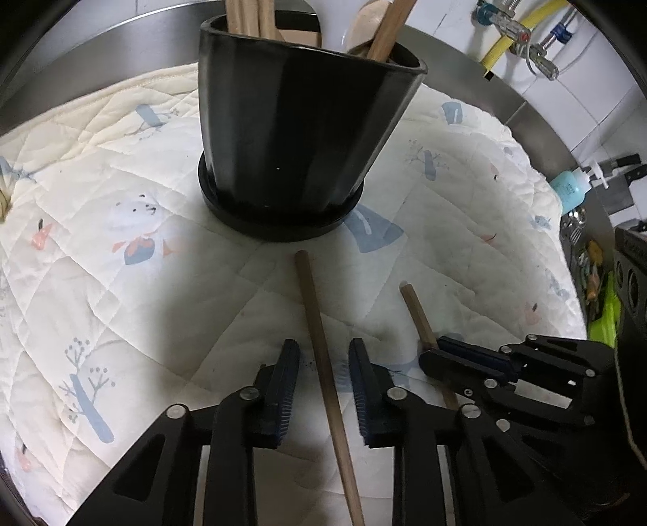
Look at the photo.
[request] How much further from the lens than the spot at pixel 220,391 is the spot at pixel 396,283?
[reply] 1.9in.
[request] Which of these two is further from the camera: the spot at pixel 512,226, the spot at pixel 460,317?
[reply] The spot at pixel 512,226.
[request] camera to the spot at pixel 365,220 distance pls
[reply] 6.6in.
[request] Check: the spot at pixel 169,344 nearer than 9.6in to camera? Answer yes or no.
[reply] Yes.
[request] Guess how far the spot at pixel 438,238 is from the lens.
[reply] 7.2in.
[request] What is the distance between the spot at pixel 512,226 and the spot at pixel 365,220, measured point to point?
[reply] 8.2in.
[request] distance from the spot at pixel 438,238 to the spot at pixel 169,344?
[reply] 7.8in.
